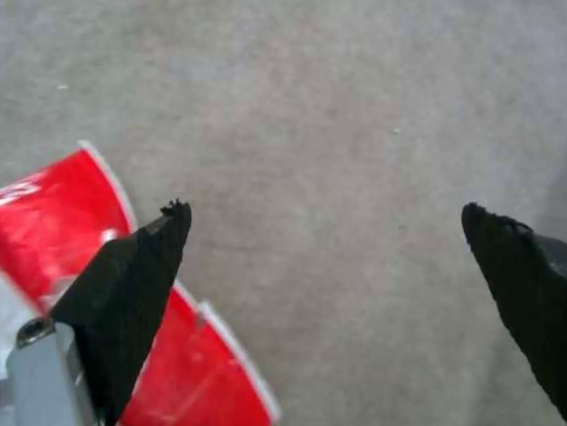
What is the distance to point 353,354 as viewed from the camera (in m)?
0.209

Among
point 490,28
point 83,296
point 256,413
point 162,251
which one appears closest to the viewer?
point 83,296

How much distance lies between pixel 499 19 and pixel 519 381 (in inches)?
12.44

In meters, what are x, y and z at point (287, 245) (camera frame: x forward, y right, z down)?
(0.224, 0.003, 0.016)

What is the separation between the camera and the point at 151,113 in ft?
0.774

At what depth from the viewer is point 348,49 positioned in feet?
0.996

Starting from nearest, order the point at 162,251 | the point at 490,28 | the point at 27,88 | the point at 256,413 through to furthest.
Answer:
the point at 162,251 < the point at 256,413 < the point at 27,88 < the point at 490,28

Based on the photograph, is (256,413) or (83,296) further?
(256,413)

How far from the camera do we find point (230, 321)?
200 mm

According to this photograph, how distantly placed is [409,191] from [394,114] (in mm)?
58

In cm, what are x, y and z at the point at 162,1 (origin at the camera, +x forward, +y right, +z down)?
(27.4, -9.7, -12.8)

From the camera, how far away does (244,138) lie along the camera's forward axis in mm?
246

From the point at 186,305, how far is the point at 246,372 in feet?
0.143

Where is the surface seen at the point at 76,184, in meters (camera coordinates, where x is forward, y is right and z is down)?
(0.198, -0.118, -0.012)

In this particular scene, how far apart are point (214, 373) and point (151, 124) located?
0.134 metres

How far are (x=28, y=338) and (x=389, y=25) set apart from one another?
34.4 cm

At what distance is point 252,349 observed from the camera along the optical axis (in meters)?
0.197

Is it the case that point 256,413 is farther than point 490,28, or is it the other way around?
point 490,28

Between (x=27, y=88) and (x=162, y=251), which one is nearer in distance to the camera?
(x=162, y=251)

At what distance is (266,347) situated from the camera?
0.199m

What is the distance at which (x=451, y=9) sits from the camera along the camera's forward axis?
0.365 meters

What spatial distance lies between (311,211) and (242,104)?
0.081 metres

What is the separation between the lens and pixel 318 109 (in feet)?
0.890
